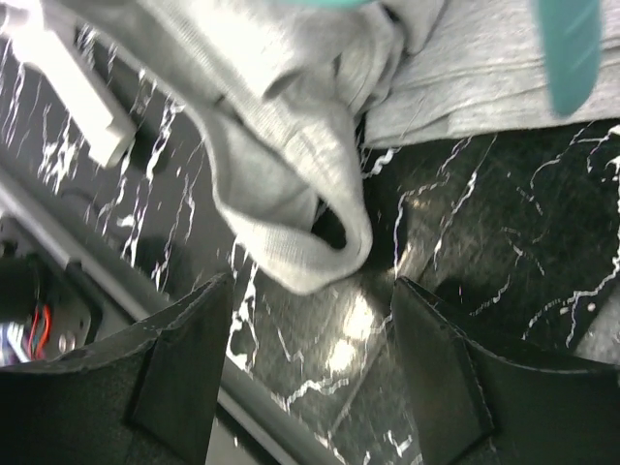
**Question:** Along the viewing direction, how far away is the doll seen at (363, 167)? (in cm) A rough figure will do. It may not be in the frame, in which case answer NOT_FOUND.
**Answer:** NOT_FOUND

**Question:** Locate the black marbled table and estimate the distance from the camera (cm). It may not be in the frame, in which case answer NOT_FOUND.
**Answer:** (484, 223), 16 cm

